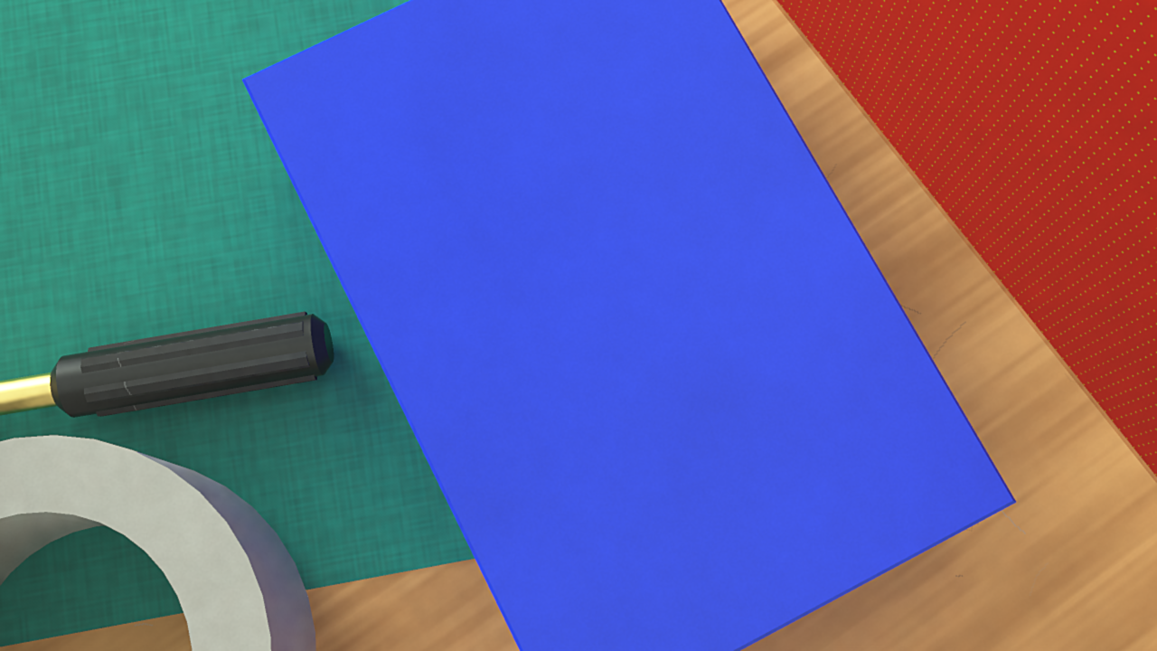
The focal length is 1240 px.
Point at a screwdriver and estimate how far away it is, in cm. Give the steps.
Pixel: (178, 368)
Edge pixels: (159, 335), (170, 404)
Size in the image = sqrt((170 - 159)^2 + (404 - 335)^2) = 70 px
Physical size: about 1.9 cm
Depth = focal length * physical size / size in the image = 1240 * 1.9 / 70 = 33.7 cm
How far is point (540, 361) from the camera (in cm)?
29.4
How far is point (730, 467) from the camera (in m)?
0.29
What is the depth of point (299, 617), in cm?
32.2
